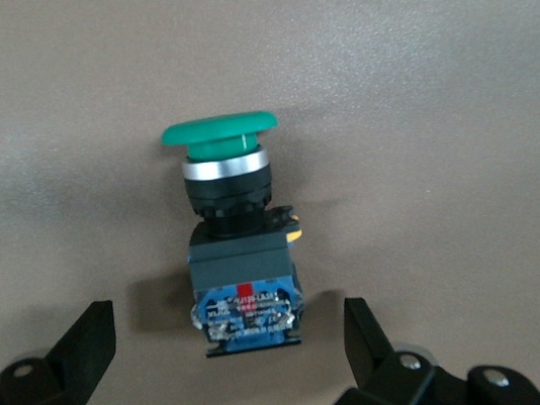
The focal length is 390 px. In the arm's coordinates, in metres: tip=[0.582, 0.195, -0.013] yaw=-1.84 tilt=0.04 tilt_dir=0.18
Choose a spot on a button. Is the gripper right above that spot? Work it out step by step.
Button: pixel (234, 234)
Spot straight below the gripper: (229, 306)
Gap right in the picture ≈ 0.004 m
Gap up in the picture ≈ 0.038 m
Picture right, in the arm's axes = (cos(yaw), sin(yaw)) = (cos(-1.84), sin(-1.84)) = (-0.266, -0.964)
Picture up, in the arm's axes = (-sin(yaw), cos(yaw)) = (0.964, -0.266)
Move = gap right × picture right + gap up × picture up = 0.004 × (-0.266, -0.964) + 0.038 × (0.964, -0.266) = (0.036, -0.014) m
Target = tip + move = (0.582, 0.195) + (0.036, -0.014) = (0.618, 0.181) m
Distance to move = √(0.036² + (-0.014)²) = 0.039 m
Lined up (within 0.02 m)? 0.039 ≥ 0.02, so no
